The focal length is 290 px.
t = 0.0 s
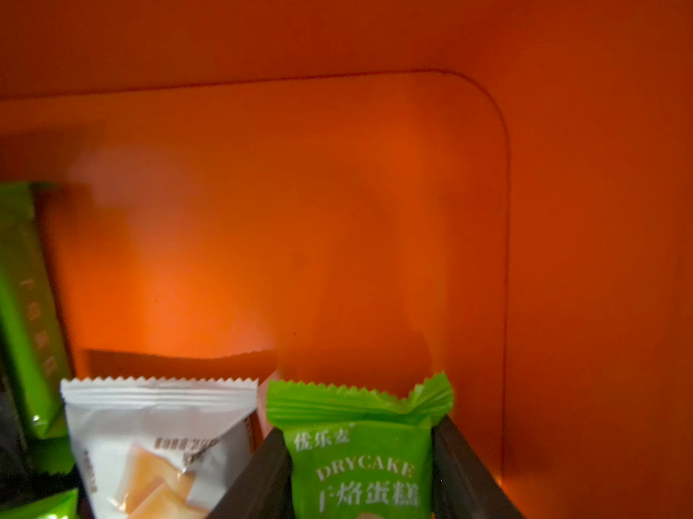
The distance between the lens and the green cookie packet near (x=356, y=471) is 7.0 cm.
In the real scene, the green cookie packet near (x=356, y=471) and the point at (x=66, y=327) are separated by 9.9 cm, point to point.
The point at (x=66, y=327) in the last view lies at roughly 9.6 cm from the camera.
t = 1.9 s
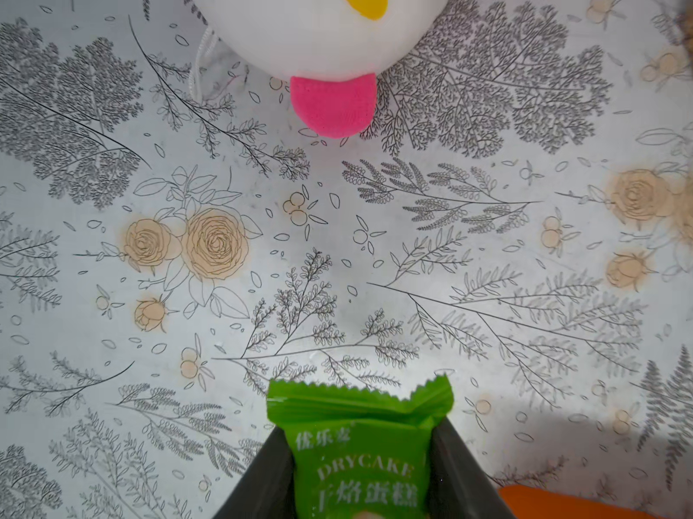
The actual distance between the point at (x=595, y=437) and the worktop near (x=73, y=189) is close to 33.9 cm.
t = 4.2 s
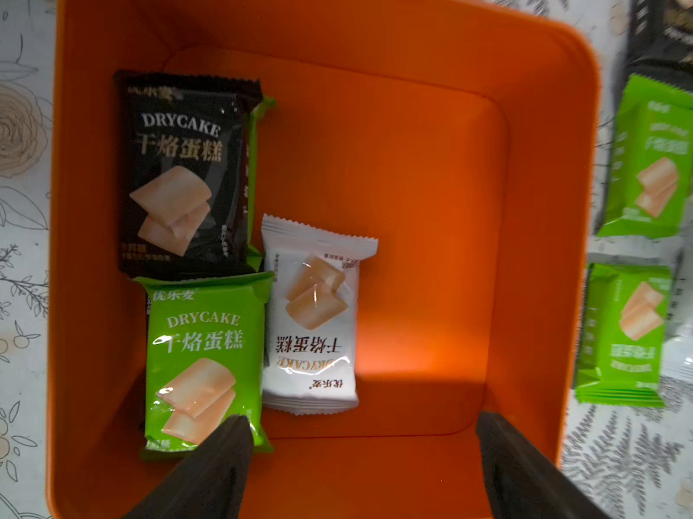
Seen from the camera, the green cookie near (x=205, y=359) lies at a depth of 12.2 cm.
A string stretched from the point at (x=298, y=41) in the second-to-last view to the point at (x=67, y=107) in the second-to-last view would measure 16.4 cm.
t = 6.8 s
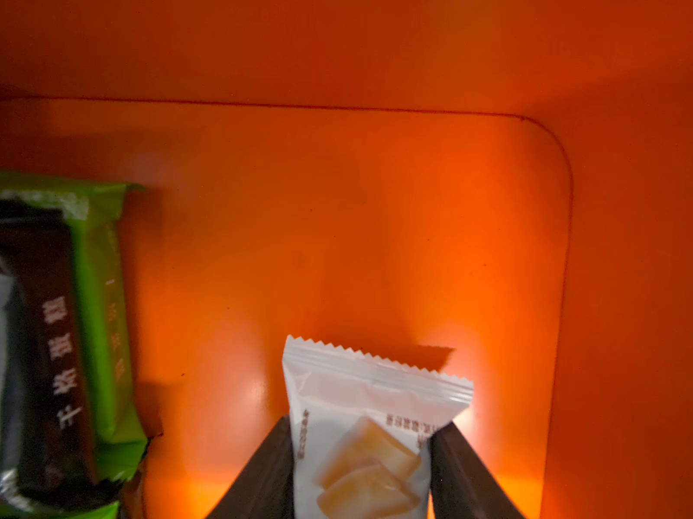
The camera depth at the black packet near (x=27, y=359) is 6.4 cm.
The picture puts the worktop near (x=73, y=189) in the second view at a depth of 18.3 cm.
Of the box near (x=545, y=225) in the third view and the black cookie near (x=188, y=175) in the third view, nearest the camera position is the black cookie.
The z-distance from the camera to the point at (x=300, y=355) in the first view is 9.5 cm.
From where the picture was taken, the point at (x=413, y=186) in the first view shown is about 8.5 cm away.
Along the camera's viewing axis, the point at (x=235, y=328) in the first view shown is 9.4 cm out.
